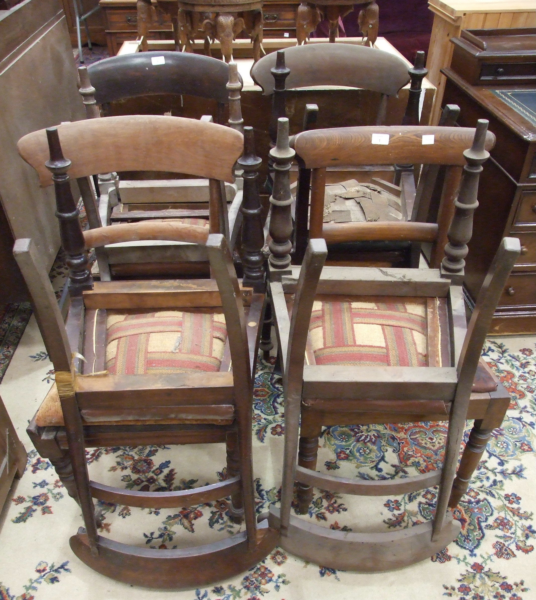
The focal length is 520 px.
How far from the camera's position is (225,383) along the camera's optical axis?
1.14 m

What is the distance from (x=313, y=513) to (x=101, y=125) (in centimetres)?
125

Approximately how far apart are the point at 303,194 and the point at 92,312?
2.50 feet

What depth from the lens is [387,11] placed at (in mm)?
4297

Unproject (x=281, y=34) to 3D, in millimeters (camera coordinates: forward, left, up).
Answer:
(4301, -110, 2178)

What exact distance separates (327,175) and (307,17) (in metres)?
0.93

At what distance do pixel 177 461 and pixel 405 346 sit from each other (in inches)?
34.3

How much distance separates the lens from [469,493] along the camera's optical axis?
64.7 inches

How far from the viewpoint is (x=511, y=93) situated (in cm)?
215

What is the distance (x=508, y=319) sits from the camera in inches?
86.5

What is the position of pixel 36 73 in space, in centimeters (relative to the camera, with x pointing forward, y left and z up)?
(234, 103, 101)

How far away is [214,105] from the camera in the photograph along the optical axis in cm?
255

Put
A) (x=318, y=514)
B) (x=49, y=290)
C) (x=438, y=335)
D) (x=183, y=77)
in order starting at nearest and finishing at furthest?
(x=49, y=290) → (x=438, y=335) → (x=318, y=514) → (x=183, y=77)

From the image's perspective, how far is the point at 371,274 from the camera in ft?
4.64

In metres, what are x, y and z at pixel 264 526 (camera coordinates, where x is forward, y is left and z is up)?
(1.45, 0.01, -0.63)

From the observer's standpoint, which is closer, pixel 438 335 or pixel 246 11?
pixel 438 335

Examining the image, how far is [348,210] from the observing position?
1.91m

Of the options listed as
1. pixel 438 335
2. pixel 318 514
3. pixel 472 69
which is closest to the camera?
pixel 438 335

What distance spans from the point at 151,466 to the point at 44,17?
2187 mm

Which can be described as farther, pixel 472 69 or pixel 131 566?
pixel 472 69

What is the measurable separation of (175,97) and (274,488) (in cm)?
186

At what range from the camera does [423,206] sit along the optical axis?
1.65m

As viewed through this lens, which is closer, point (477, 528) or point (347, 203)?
point (477, 528)
